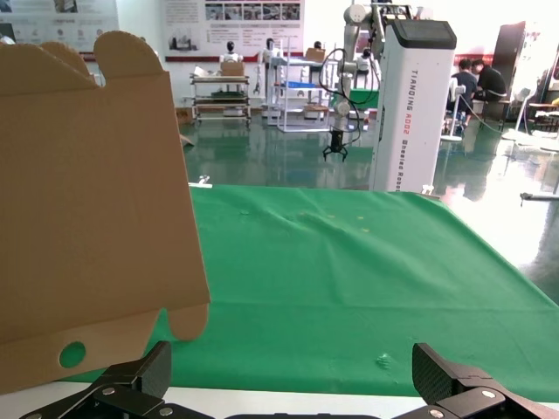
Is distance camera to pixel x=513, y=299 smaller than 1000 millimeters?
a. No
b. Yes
b. Yes

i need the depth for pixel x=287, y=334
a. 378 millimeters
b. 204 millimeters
a. 378 millimeters

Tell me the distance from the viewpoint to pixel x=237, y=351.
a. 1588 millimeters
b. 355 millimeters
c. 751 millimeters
b. 355 millimeters

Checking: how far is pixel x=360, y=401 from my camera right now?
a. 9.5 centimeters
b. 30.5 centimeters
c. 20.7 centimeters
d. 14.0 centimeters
b. 30.5 centimeters

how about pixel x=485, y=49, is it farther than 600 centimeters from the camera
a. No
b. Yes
a. No

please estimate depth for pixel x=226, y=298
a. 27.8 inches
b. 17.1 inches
b. 17.1 inches

